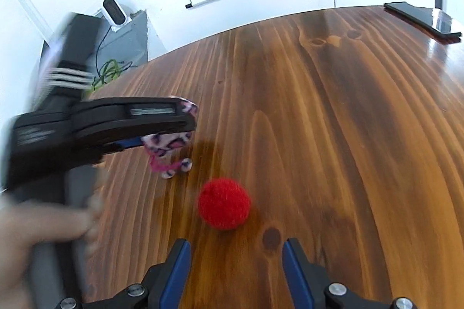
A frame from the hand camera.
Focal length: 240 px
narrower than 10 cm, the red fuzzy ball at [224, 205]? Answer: yes
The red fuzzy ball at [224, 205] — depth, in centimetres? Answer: 17.4 cm, roughly.
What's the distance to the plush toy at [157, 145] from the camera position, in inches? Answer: 8.8 in, roughly.
